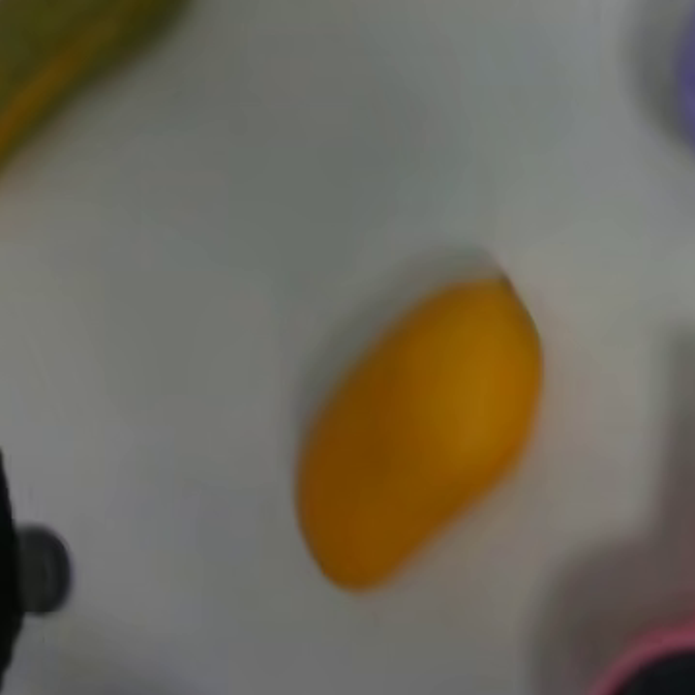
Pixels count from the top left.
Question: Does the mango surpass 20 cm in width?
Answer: no

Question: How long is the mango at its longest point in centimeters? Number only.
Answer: 11.5

